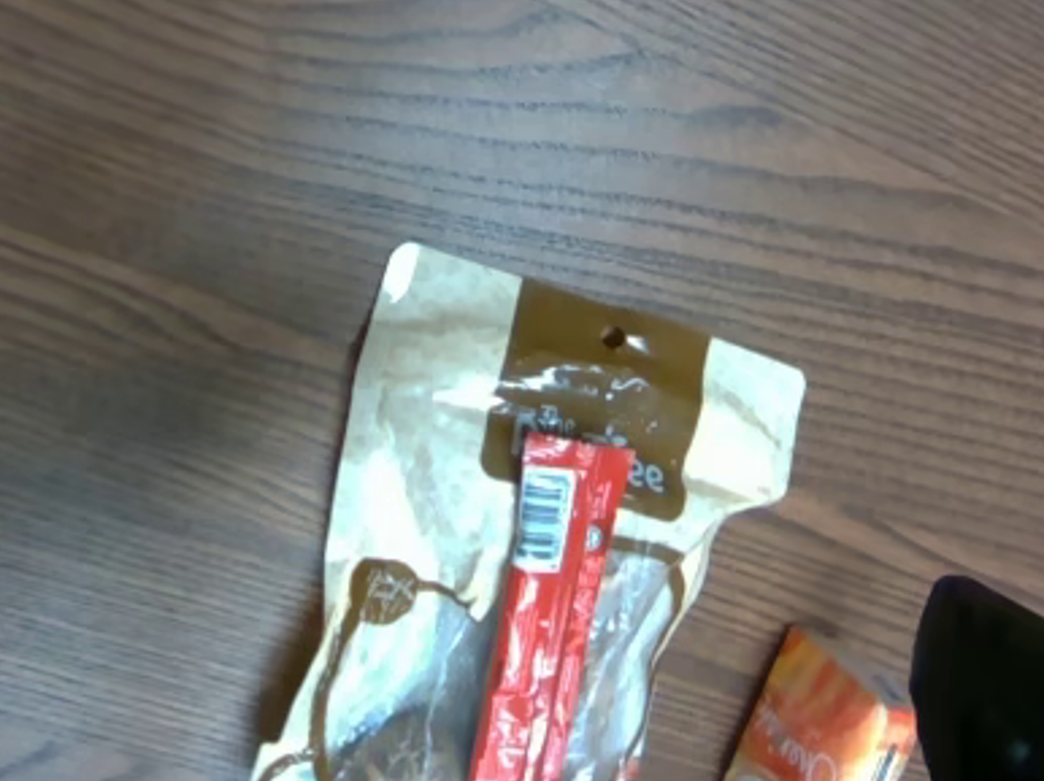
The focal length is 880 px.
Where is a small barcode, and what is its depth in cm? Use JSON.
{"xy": [544, 504], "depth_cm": 26.4}
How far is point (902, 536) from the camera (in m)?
0.331
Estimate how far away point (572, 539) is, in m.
0.267
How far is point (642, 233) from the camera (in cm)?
29.3
